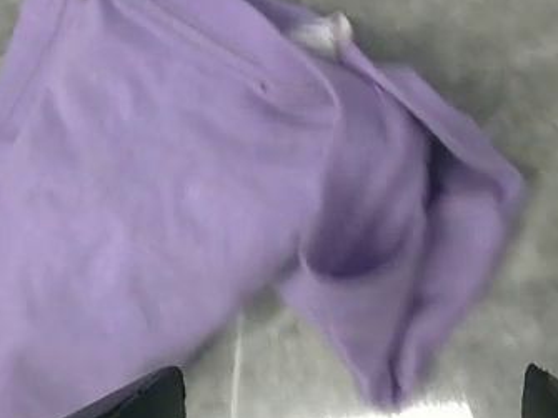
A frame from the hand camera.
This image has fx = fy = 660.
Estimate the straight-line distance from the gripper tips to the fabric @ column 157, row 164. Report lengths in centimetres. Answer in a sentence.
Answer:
It measures 12.8 cm.
